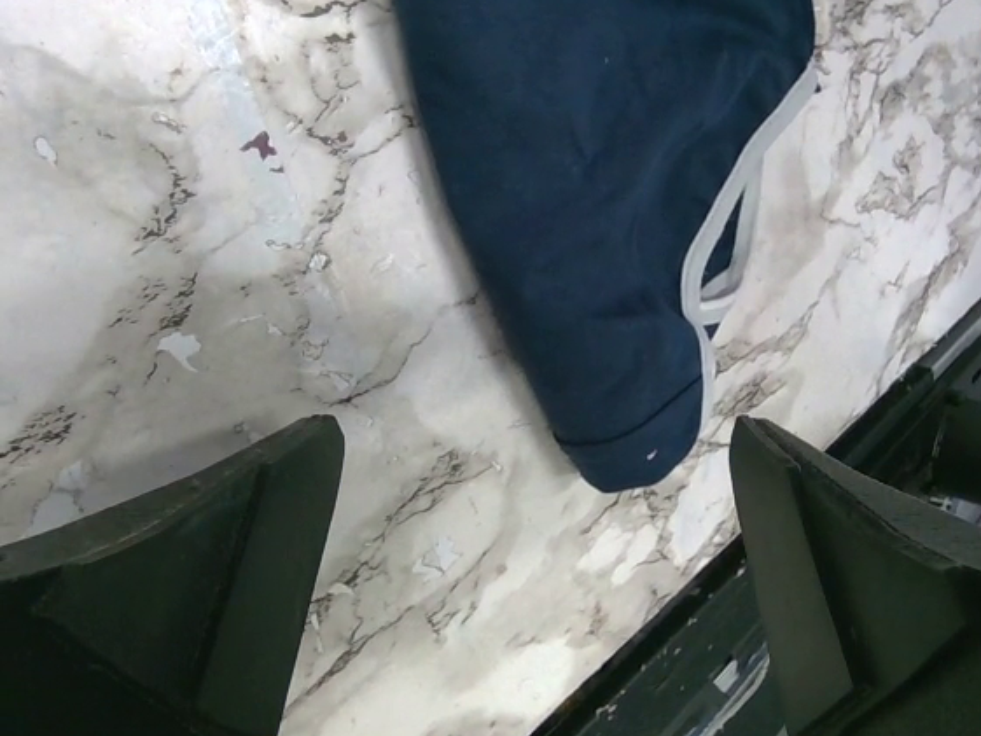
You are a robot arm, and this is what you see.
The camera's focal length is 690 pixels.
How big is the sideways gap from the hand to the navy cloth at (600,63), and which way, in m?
0.017 m right
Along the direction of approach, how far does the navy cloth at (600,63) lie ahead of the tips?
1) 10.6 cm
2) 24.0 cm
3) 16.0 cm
1
